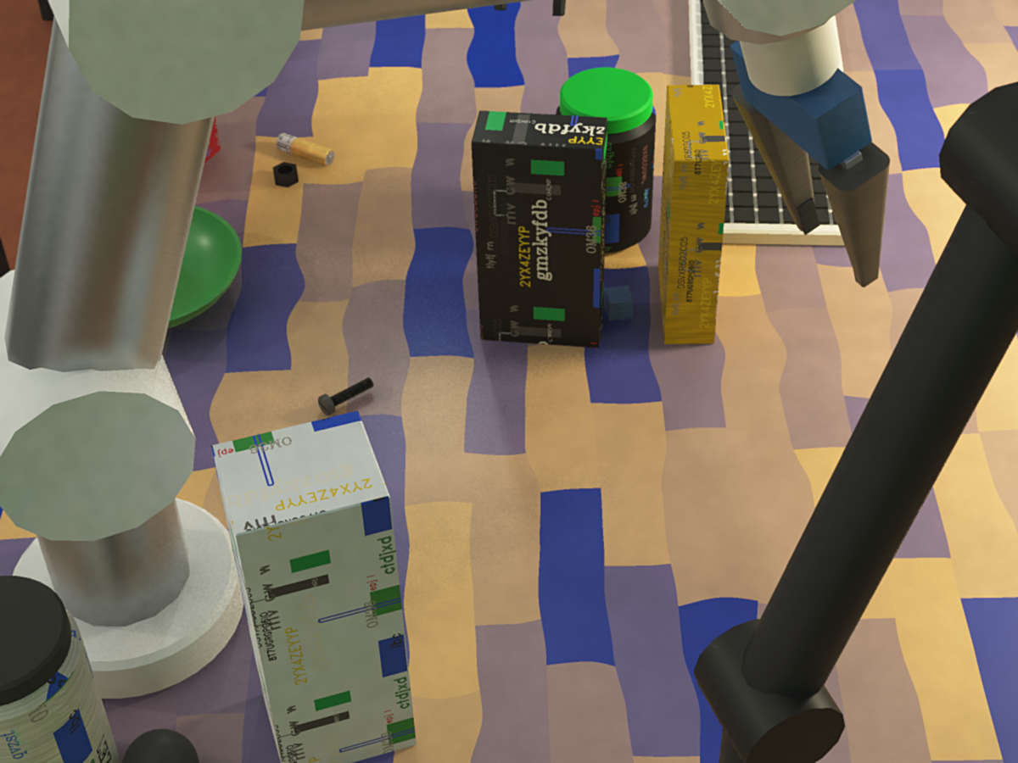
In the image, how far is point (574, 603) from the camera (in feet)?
3.451

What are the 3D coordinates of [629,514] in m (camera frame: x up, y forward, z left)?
(-0.087, 1.105, -0.079)

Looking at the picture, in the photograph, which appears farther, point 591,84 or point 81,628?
point 591,84

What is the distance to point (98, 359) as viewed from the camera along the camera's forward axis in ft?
2.841

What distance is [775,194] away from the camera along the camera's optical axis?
1321 mm

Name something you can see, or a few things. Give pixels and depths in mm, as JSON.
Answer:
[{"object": "battery", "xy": [305, 149], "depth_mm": 1388}, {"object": "bolt", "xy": [343, 396], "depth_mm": 1177}]

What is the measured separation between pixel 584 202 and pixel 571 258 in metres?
0.050

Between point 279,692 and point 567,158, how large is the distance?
1.334 ft

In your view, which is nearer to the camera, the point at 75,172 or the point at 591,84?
the point at 75,172

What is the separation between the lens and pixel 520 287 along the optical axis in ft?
3.907

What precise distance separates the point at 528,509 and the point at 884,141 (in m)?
0.502

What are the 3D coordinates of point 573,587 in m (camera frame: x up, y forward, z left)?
(-0.130, 1.061, -0.041)

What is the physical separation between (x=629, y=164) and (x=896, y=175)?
0.257 meters

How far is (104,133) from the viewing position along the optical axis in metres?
0.789

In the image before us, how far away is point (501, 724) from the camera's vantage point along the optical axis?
3.240 feet

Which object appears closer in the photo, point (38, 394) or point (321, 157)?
point (38, 394)

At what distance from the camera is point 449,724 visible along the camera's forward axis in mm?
988

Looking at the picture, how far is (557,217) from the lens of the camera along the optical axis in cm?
114.3
